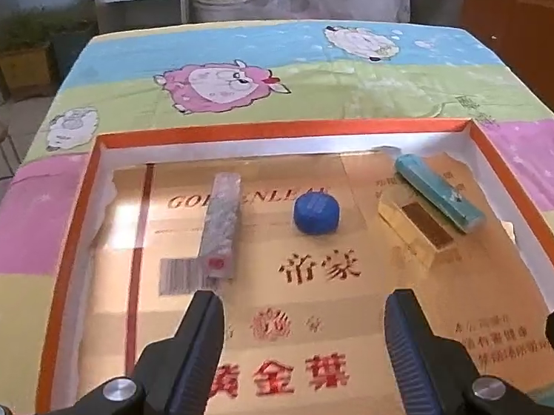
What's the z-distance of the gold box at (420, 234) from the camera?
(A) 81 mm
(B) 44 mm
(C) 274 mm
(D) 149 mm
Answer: (C)
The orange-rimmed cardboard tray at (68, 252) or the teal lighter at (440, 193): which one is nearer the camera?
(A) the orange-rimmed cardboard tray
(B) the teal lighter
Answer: (A)
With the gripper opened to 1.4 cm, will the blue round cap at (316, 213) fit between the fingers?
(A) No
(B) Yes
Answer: (A)
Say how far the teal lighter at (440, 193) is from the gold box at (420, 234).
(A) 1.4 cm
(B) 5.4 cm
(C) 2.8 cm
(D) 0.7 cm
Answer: (B)
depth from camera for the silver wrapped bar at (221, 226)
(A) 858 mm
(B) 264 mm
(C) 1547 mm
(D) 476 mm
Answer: (B)
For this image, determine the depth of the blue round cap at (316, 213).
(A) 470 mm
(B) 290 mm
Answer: (B)
